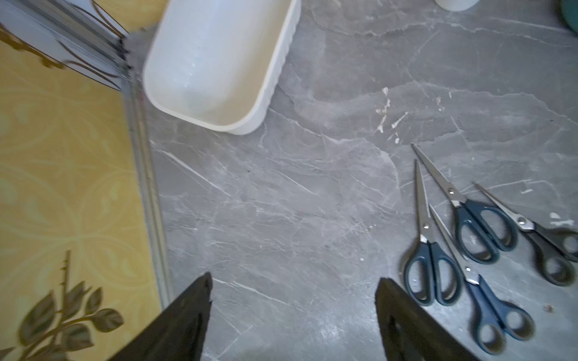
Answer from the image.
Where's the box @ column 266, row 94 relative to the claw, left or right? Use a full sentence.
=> The side of the gripper that the box @ column 266, row 94 is on is the left.
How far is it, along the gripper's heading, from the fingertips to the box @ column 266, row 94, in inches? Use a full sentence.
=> Along where the gripper points, the separation between its tips and the box @ column 266, row 94 is 8.1 in.
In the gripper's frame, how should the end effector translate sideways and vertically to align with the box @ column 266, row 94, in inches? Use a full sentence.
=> To center the box @ column 266, row 94 on the tool axis, the gripper moves 1.2 in left and 2.3 in up.
